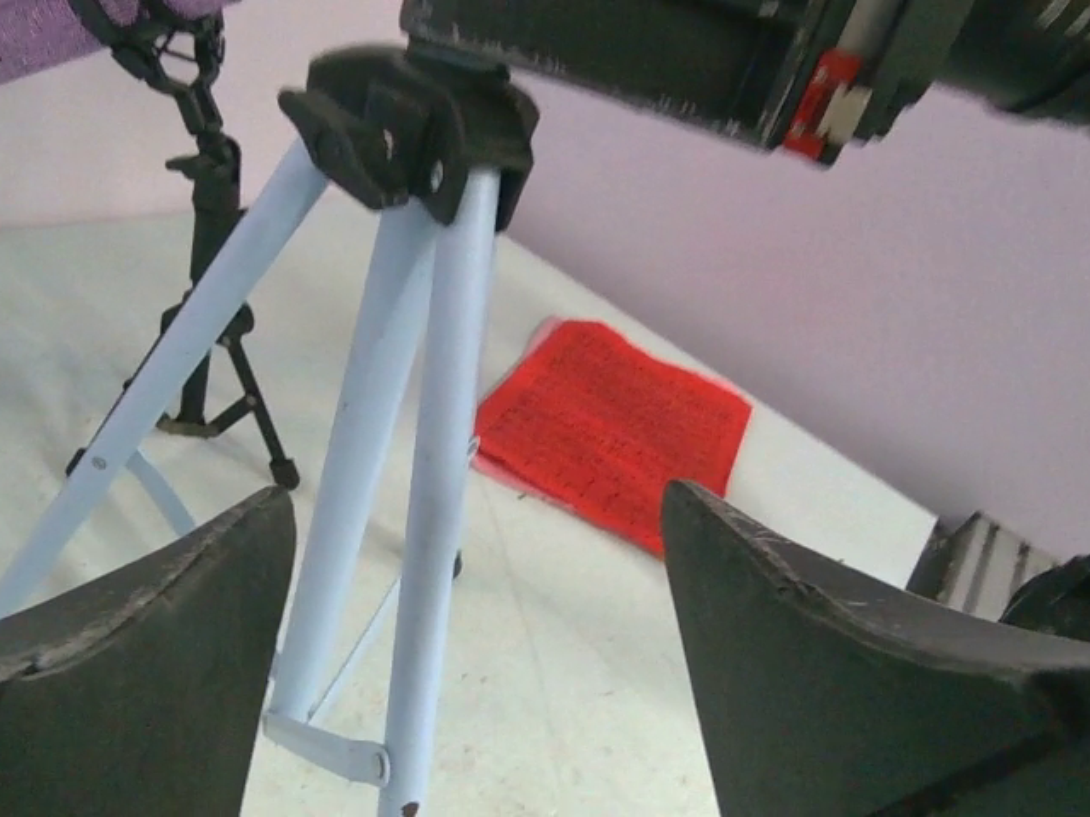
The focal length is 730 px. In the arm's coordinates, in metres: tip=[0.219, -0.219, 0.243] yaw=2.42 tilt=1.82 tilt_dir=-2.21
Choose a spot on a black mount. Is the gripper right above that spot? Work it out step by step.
Black mount: at (140, 41)
Where the gripper would land: (393, 706)
Gap right in the picture ≈ -0.157 m
Gap up in the picture ≈ 0.245 m
Picture right, in the arm's axes = (cos(yaw), sin(yaw)) = (cos(2.42), sin(2.42)) = (-0.751, 0.661)
Picture up, in the arm's axes = (-sin(yaw), cos(yaw)) = (-0.661, -0.751)
Move = gap right × picture right + gap up × picture up = -0.157 × (-0.751, 0.661) + 0.245 × (-0.661, -0.751) = (-0.044, -0.288) m
Goal = tip + move = (0.219, -0.219) + (-0.044, -0.288) = (0.175, -0.507) m
Distance to move = √((-0.044)² + (-0.288)²) = 0.291 m
Lined up (within 0.02 m)? 0.291 ≥ 0.02, so no
